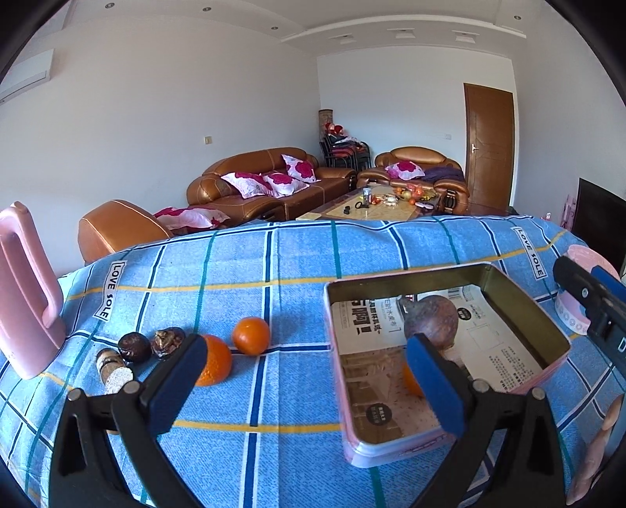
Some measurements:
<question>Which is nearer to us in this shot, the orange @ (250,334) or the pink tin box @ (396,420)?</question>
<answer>The pink tin box.</answer>
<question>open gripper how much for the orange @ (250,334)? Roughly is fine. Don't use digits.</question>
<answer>Three centimetres.</answer>
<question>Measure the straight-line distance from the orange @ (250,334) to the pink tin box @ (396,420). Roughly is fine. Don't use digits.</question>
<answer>Thirteen centimetres.</answer>
